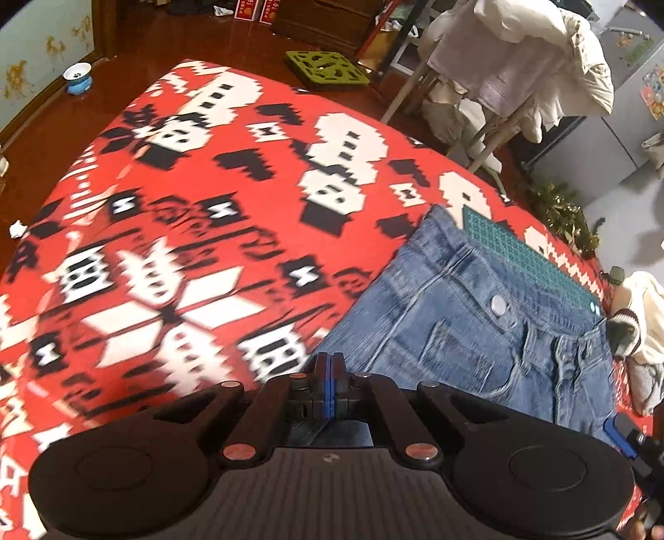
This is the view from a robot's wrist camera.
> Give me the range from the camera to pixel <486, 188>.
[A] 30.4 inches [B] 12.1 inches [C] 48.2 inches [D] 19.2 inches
[B]
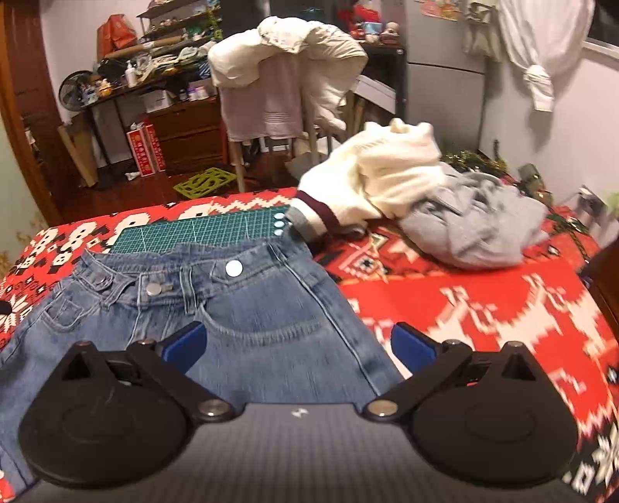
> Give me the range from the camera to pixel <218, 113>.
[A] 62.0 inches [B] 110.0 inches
[A]
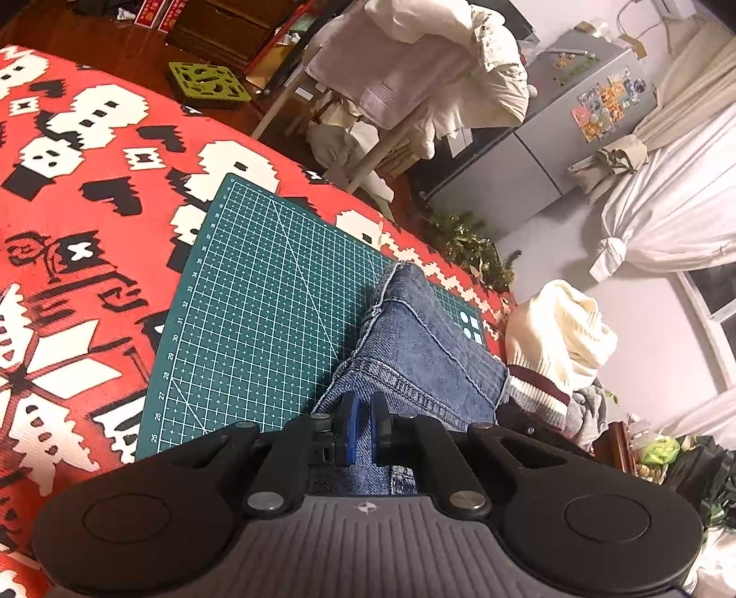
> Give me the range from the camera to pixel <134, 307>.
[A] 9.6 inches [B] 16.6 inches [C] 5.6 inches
[C]
